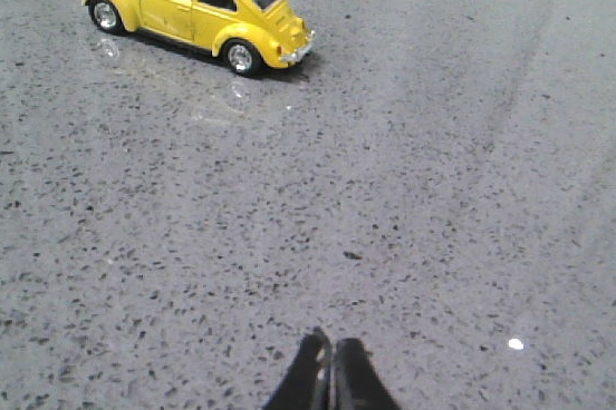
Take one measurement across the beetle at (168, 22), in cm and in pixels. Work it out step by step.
Real size ~ 10.3 cm
Edge pixels: (93, 22), (306, 22)
Size in the image = 306 - 93 = 213 px
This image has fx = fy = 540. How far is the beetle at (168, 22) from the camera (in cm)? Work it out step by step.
Depth = focal length * real size / size in the image = 540 * 10.3 / 213 = 26.1 cm
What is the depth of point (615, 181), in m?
0.246
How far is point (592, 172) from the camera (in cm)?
24.9
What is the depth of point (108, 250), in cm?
16.5
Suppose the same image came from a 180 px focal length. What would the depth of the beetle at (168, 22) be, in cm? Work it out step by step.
Depth = focal length * real size / size in the image = 180 * 10.3 / 213 = 8.7 cm
